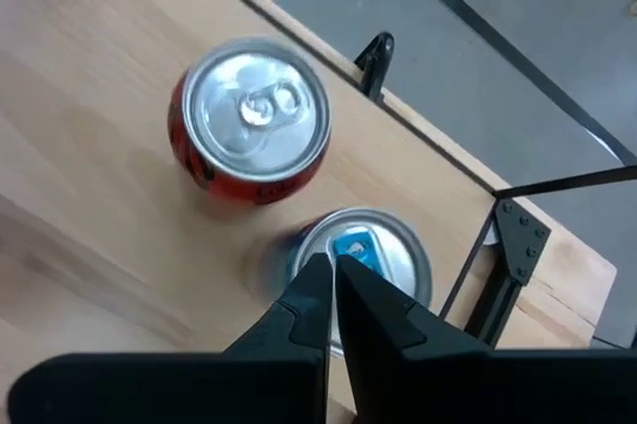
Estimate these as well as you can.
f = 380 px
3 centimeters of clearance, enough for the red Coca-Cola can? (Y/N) N
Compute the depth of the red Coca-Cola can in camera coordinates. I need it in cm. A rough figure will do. approximately 14 centimeters
